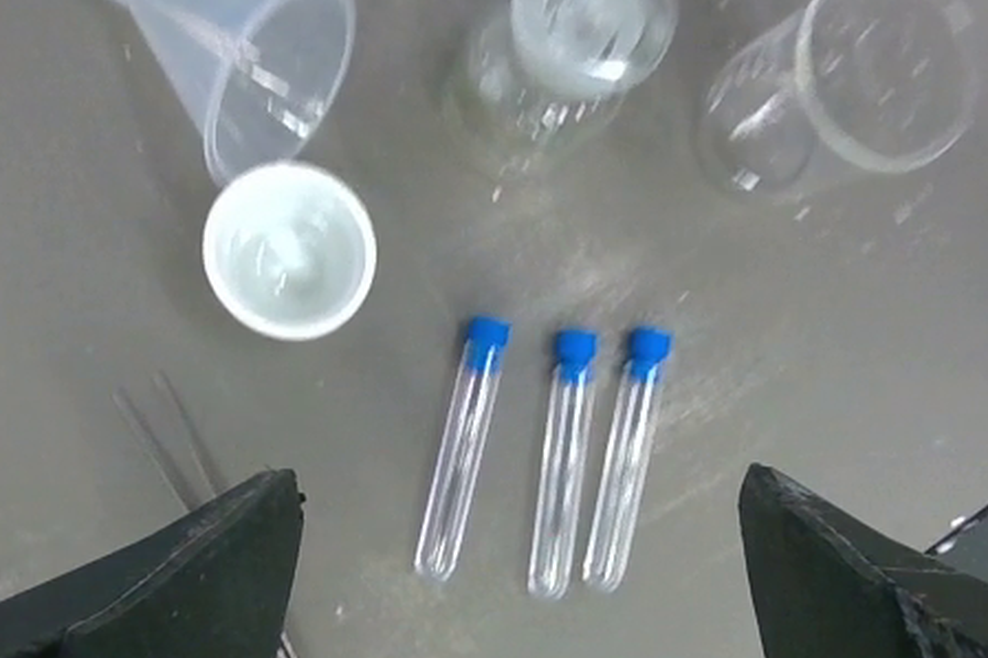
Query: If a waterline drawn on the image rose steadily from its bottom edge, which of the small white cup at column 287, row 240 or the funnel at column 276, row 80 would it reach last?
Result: the funnel
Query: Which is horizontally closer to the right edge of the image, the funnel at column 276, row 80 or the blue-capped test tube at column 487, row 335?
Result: the blue-capped test tube
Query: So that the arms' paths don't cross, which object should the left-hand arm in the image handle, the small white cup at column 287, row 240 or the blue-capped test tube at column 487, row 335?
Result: the small white cup
